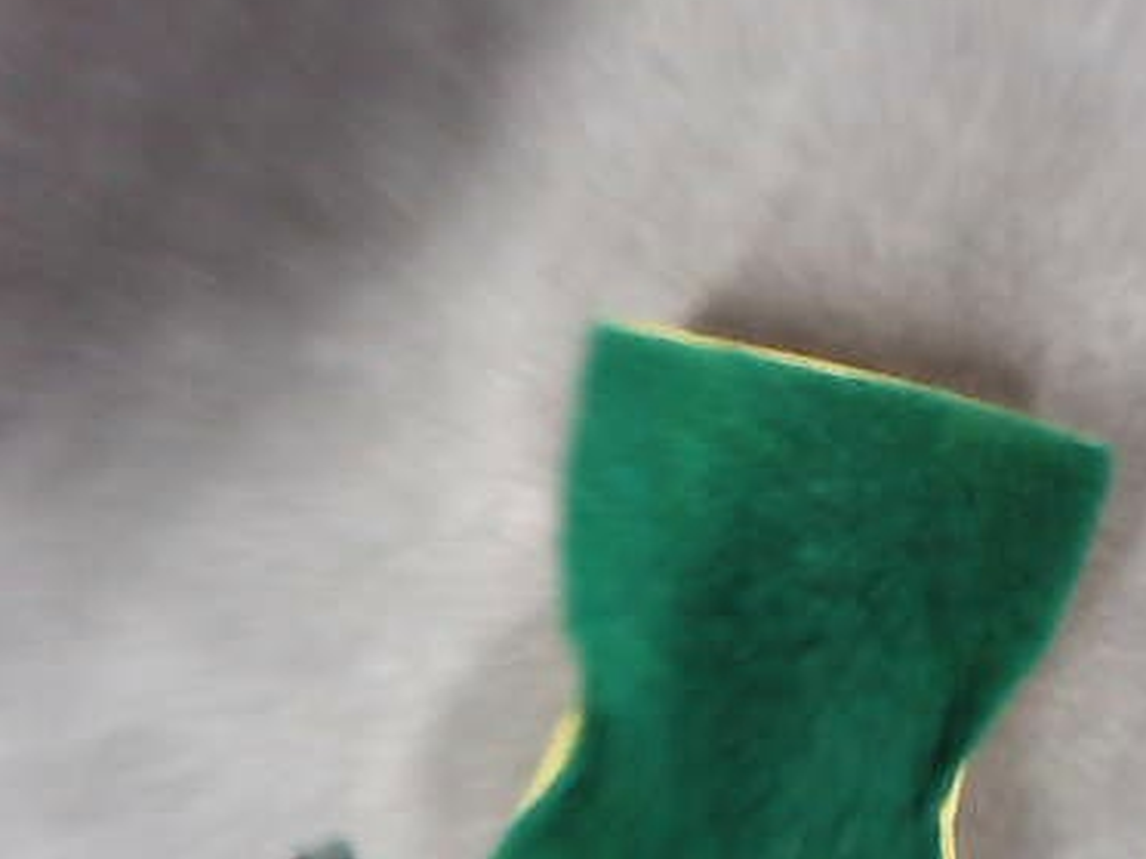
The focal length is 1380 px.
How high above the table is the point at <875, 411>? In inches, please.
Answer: 1.4
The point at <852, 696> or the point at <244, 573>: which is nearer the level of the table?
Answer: point at <244, 573>
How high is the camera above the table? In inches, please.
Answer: 8.0
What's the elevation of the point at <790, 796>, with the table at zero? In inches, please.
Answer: 1.4
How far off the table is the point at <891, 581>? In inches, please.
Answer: 1.4
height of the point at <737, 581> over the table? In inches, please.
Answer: 1.4
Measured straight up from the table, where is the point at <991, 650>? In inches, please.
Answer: 1.3
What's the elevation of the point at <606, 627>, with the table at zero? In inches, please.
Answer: 1.1
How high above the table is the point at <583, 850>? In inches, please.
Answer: 1.2
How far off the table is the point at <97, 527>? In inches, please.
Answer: 0.0
